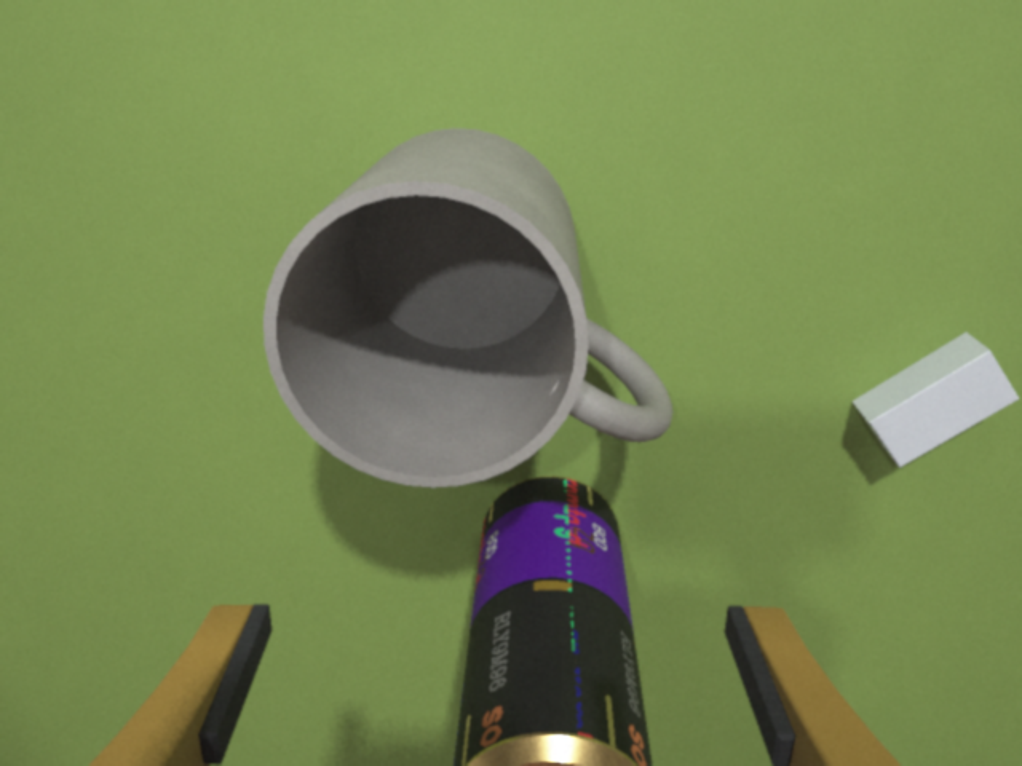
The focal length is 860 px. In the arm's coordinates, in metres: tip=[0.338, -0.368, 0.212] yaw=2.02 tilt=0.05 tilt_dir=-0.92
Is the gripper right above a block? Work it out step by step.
Block: pixel (936, 399)
Spot straight below the gripper: (526, 263)
Error right in the image ≈ 0.138 m
Error up in the image ≈ -0.041 m
Image right, in the arm's axes = (cos(yaw), sin(yaw)) = (cos(2.02), sin(2.02)) = (-0.434, 0.901)
Image up, in the arm's axes = (-sin(yaw), cos(yaw)) = (-0.901, -0.434)
Move = error right × image right + error up × image up = 0.138 × (-0.434, 0.901) + (-0.041) × (-0.901, -0.434) = (-0.023, 0.142) m
New position = tip + move = (0.338, -0.368) + (-0.023, 0.142) = (0.315, -0.226) m
Distance to move = √((-0.023)² + 0.142²) = 0.144 m
Lined up (within 0.02 m)? 0.144 ≥ 0.02, so no
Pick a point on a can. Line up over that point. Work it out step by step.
Can: pixel (551, 635)
Spot straight below the gripper: (526, 263)
Error right in the image ≈ 0.009 m
Error up in the image ≈ -0.082 m
Image right, in the arm's axes = (cos(yaw), sin(yaw)) = (cos(2.02), sin(2.02)) = (-0.434, 0.901)
Image up, in the arm's axes = (-sin(yaw), cos(yaw)) = (-0.901, -0.434)
Move = error right × image right + error up × image up = 0.009 × (-0.434, 0.901) + (-0.082) × (-0.901, -0.434) = (0.070, 0.044) m
New position = tip + move = (0.338, -0.368) + (0.070, 0.044) = (0.408, -0.324) m
Distance to move = √(0.070² + 0.044²) = 0.083 m
Already lined up (within 0.02 m)? 0.083 ≥ 0.02, so no
